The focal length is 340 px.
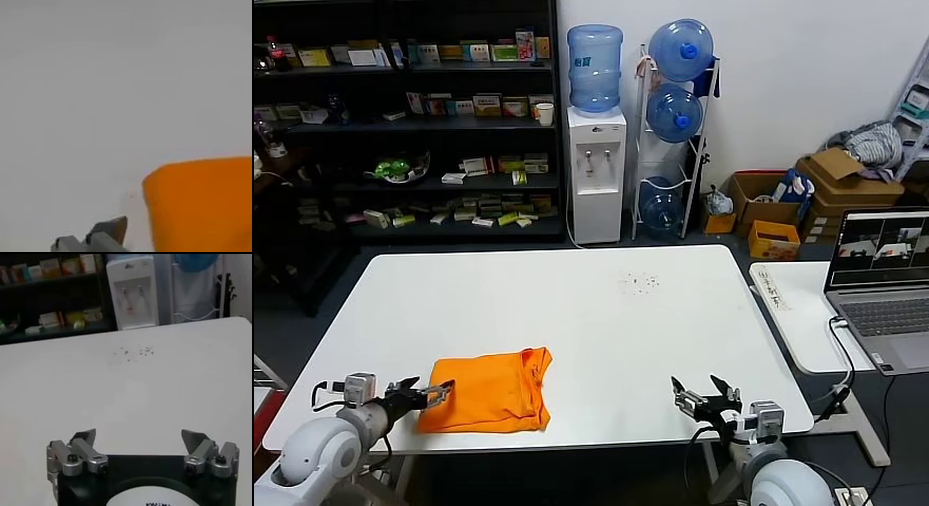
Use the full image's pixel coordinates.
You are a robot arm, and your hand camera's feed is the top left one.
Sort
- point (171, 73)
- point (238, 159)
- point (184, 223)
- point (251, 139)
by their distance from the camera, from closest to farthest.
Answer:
point (184, 223), point (238, 159), point (251, 139), point (171, 73)

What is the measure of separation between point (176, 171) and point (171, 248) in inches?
2.67

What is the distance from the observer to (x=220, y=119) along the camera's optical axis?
34.8 centimetres

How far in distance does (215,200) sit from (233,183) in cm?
2.4

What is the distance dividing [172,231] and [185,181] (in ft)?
0.152

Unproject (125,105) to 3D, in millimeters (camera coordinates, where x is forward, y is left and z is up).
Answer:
(365, -1, 21)

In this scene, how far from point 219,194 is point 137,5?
0.358 metres

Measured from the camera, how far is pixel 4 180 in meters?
0.300

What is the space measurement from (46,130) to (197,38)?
0.246m

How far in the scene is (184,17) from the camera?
0.507 m

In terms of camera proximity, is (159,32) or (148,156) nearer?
(148,156)

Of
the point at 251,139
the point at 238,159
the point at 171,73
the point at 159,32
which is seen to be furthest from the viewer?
the point at 159,32

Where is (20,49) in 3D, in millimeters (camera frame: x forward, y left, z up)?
(446, 126, 92)

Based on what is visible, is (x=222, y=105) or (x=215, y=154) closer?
(x=215, y=154)

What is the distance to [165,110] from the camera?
0.359 metres

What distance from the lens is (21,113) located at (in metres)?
0.360

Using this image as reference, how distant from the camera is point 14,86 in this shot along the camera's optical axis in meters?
0.392

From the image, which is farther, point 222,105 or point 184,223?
point 222,105

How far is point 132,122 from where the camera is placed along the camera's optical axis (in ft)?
1.136

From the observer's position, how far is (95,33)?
0.471 metres

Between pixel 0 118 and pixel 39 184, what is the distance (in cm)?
9.6

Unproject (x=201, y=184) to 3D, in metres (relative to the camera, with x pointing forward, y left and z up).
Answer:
(0.276, -0.062, -0.048)

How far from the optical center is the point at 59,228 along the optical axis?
0.264 m
